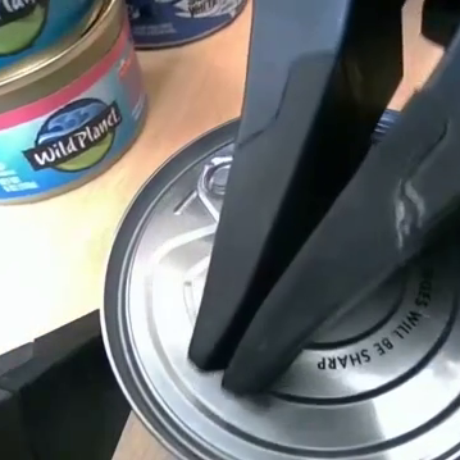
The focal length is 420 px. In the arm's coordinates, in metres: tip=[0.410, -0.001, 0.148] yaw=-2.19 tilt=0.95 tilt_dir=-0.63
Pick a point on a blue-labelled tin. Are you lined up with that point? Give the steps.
Blue-labelled tin: at (7, 103)
Going straight down, the gripper lands at: (317, 306)
Gap right in the image ≈ -0.080 m
Gap up in the image ≈ 0.040 m
Image right, in the arm's axes = (cos(yaw), sin(yaw)) = (cos(-2.19), sin(-2.19)) = (-0.580, -0.814)
Image up, in the arm's axes = (-sin(yaw), cos(yaw)) = (0.814, -0.580)
Move = gap right × image right + gap up × image up = -0.080 × (-0.580, -0.814) + 0.040 × (0.814, -0.580) = (0.079, 0.042) m
Target = tip + move = (0.410, -0.001) + (0.079, 0.042) = (0.489, 0.041) m
Length of the move = √(0.079² + 0.042²) = 0.089 m
Lined up (within 0.02 m)? 0.089 ≥ 0.02, so no
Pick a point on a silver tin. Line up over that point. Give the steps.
Silver tin: at (340, 333)
Going straight down, the gripper lands at: (317, 306)
Gap right in the image ≈ 0.001 m
Gap up in the image ≈ -0.018 m
Image right, in the arm's axes = (cos(yaw), sin(yaw)) = (cos(-2.19), sin(-2.19)) = (-0.580, -0.814)
Image up, in the arm's axes = (-sin(yaw), cos(yaw)) = (0.814, -0.580)
Move = gap right × image right + gap up × image up = 0.001 × (-0.580, -0.814) + (-0.018) × (0.814, -0.580) = (-0.015, 0.010) m
Target = tip + move = (0.410, -0.001) + (-0.015, 0.010) = (0.395, 0.009) m
Length of the move = √((-0.015)² + 0.010²) = 0.018 m
Lined up before moving (within 0.02 m)? 0.018 < 0.02, so yes
